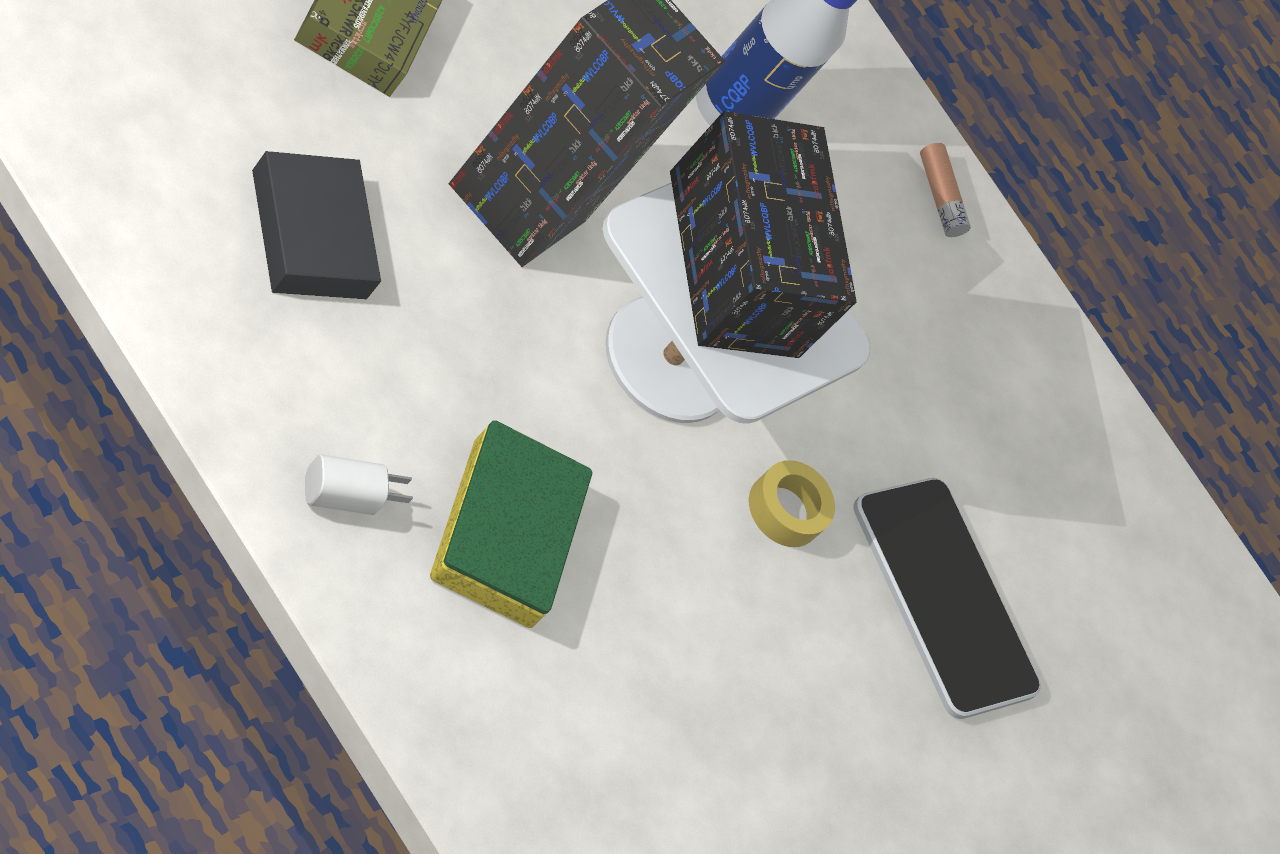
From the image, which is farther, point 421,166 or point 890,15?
point 890,15

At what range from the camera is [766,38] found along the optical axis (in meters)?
2.277

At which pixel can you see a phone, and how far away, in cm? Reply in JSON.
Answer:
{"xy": [947, 597], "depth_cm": 223.9}

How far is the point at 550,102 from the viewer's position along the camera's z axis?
2.123 metres

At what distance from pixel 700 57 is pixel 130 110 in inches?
13.75

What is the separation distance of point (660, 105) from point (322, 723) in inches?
36.05

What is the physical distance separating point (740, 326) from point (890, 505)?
21.1 cm

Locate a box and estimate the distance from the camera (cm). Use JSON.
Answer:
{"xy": [584, 122], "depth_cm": 211.3}

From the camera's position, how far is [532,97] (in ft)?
6.989

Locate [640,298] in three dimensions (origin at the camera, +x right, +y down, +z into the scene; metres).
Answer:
(0.000, -0.082, 2.238)

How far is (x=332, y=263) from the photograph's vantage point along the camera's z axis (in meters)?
2.117

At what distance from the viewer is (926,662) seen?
2211 millimetres

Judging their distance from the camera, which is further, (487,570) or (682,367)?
(682,367)

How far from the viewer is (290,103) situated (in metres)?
2.191

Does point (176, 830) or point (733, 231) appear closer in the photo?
point (733, 231)

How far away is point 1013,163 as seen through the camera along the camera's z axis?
11.470 feet

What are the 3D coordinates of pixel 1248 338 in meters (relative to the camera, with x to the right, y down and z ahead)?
(0.614, -0.089, 3.534)

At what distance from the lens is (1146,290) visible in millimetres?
3499

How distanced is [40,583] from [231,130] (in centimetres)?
71.8
